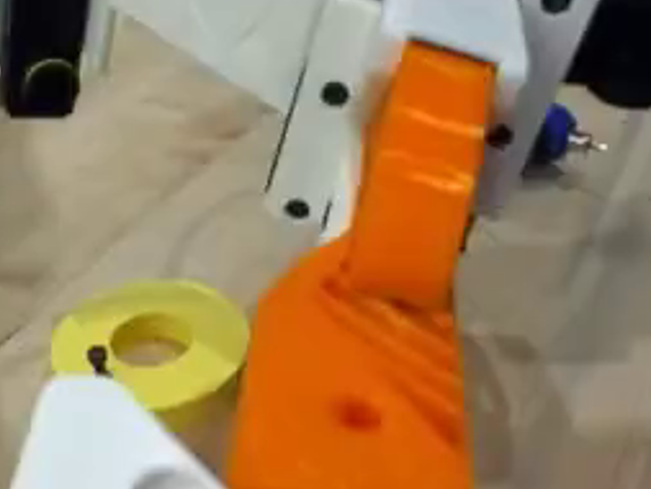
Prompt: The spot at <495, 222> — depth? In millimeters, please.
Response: 522

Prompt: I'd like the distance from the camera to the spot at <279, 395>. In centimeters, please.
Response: 14.4

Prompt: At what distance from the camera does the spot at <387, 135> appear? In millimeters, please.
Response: 180

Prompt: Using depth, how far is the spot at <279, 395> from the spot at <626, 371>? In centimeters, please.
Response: 31.6

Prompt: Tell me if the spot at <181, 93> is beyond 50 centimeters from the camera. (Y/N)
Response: Y

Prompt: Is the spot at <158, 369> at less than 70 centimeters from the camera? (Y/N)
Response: Y

